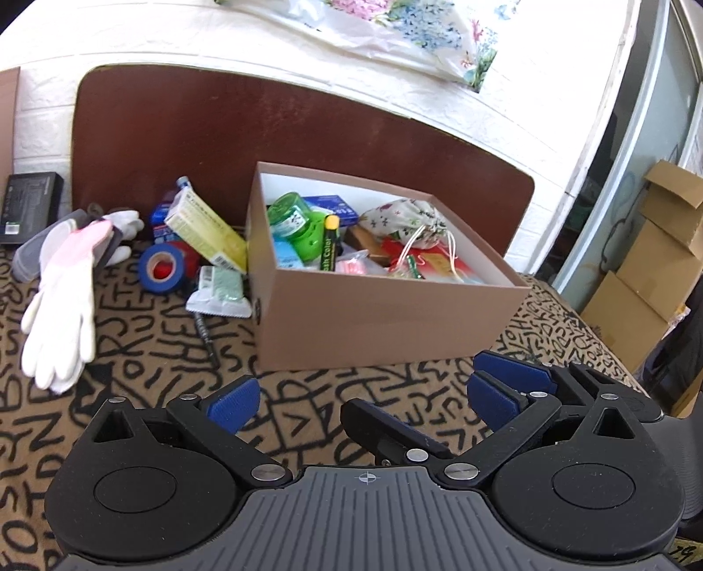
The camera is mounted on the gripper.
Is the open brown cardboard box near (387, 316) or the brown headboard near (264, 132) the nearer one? open brown cardboard box
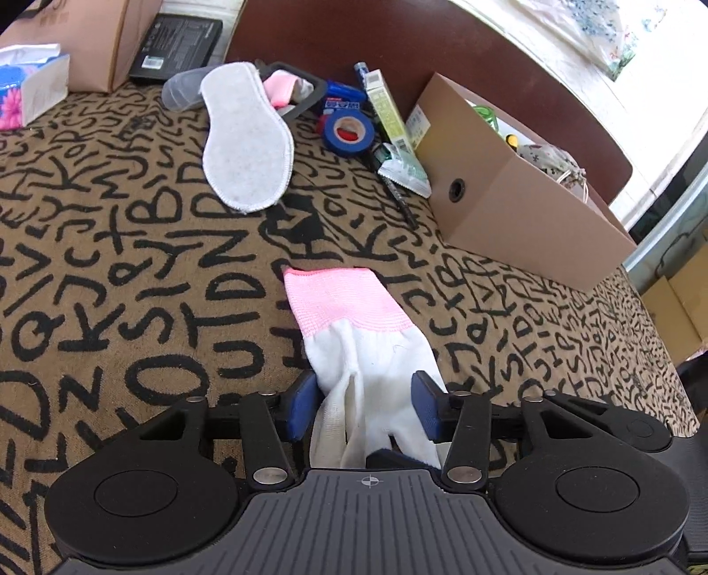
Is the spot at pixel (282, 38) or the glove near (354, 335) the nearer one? glove near (354, 335)
